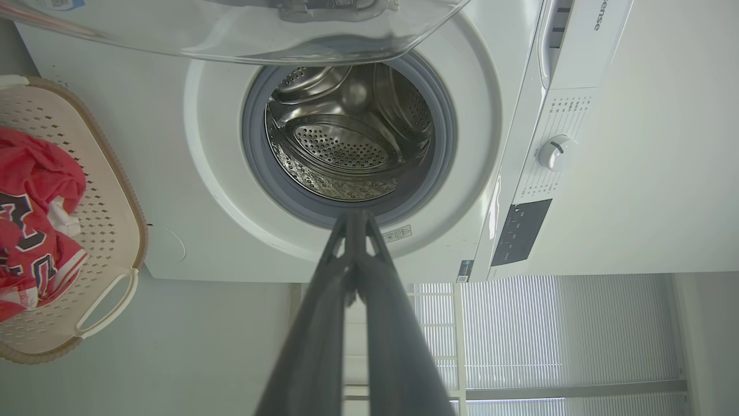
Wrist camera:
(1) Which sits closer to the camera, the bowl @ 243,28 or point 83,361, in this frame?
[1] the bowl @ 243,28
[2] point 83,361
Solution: 1
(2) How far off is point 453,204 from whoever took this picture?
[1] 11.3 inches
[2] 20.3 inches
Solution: 2
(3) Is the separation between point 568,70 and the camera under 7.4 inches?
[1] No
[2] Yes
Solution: 1
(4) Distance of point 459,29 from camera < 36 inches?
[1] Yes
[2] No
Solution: 1
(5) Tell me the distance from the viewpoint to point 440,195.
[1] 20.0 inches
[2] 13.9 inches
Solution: 1
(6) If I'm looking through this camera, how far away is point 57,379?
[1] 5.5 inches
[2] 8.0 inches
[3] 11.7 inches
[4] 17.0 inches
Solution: 4
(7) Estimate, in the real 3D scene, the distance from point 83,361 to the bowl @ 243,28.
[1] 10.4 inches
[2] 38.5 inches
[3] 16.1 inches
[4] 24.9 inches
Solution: 4
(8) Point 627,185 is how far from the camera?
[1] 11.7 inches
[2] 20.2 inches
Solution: 2
